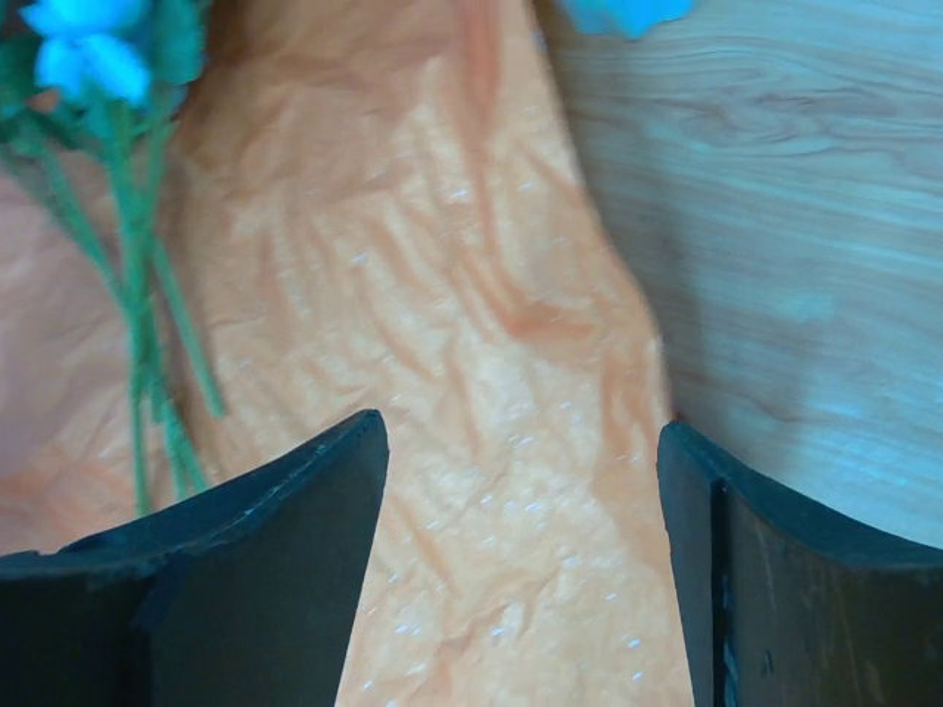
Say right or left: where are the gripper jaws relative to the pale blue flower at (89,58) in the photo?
Right.
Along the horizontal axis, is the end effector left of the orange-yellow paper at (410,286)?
No.
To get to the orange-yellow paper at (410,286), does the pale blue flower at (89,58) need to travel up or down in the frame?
Down.
